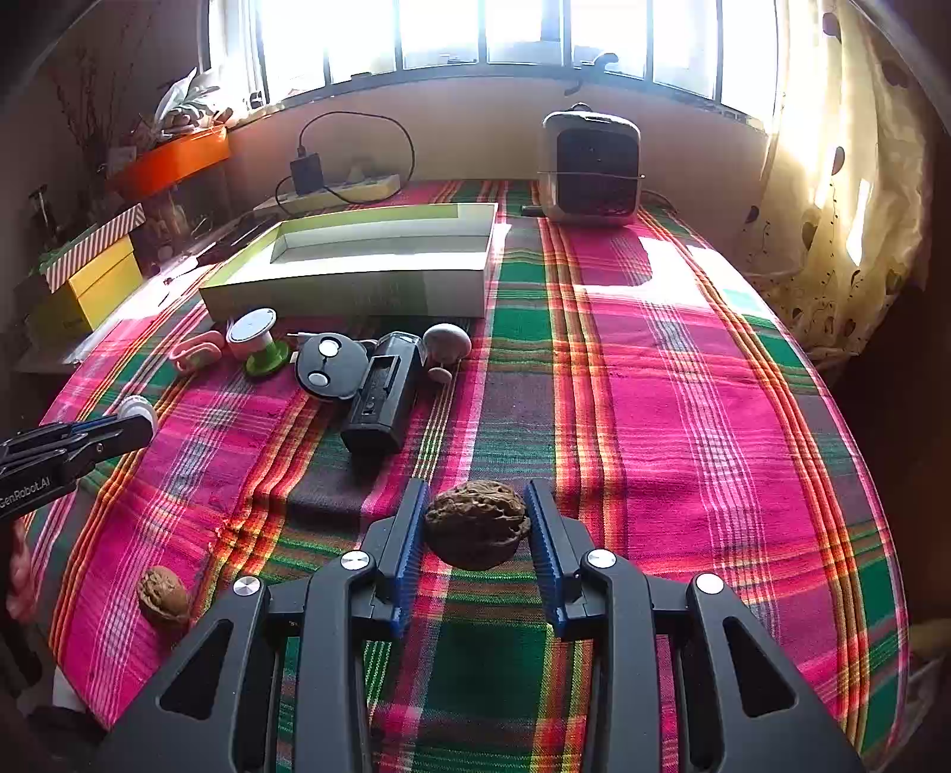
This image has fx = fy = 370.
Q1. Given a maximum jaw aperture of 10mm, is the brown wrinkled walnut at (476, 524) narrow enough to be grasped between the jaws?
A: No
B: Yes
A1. A

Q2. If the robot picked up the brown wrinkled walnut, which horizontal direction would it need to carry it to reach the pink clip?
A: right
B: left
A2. B

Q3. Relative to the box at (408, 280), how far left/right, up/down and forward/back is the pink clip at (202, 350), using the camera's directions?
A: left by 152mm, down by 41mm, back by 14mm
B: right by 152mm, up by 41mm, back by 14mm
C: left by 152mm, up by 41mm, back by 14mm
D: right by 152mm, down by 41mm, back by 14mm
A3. A

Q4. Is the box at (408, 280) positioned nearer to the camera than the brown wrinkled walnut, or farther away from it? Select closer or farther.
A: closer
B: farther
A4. B

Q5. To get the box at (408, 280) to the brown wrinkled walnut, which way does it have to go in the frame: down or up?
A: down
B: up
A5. A

